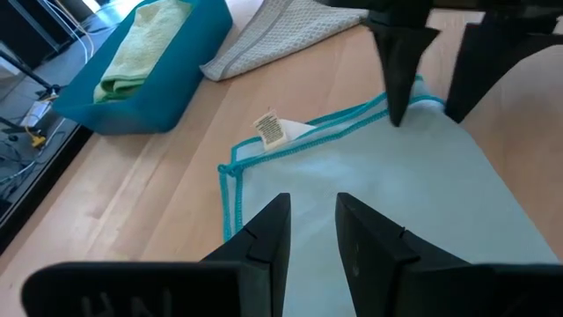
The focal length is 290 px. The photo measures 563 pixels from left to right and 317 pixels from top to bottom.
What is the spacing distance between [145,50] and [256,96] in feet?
0.56

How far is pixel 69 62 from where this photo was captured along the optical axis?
3296mm

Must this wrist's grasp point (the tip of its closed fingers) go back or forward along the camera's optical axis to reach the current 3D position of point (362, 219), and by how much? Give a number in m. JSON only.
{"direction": "back", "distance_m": 0.027}

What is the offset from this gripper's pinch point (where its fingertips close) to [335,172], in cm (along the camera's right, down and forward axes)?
(3.2, -1.0, 12.5)

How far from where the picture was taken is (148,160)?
1.133ft

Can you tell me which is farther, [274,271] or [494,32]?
[494,32]

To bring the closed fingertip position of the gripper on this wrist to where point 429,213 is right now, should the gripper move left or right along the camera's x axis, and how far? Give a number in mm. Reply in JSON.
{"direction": "right", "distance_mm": 87}

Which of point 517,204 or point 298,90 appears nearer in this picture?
point 517,204

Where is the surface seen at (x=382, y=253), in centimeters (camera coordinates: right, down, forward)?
(2.3, 2.2, 6.7)

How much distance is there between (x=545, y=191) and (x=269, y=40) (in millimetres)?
332

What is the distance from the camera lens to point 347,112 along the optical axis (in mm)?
266

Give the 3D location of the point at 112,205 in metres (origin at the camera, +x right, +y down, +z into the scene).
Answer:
(-0.197, 0.051, 0.324)

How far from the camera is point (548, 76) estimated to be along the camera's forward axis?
21.0 cm

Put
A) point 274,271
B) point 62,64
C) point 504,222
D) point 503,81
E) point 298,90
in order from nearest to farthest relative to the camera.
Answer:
point 274,271, point 504,222, point 503,81, point 298,90, point 62,64

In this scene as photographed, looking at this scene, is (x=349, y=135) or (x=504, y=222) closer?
(x=504, y=222)

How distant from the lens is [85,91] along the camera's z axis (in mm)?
426

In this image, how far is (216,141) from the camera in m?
0.32

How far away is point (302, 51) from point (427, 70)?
0.15 meters

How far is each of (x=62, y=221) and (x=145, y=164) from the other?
0.410 feet

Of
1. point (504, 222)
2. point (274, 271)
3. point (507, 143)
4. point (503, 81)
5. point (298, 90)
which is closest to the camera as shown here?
point (274, 271)

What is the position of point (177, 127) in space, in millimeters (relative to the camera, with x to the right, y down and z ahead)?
(-136, -43, 361)

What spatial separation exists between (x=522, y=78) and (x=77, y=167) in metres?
0.52

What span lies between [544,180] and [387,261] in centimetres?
17.6

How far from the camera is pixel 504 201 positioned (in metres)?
0.18

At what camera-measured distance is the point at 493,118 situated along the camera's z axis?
0.682ft

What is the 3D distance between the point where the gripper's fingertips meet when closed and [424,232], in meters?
0.11

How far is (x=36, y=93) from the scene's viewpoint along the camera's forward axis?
2884 mm
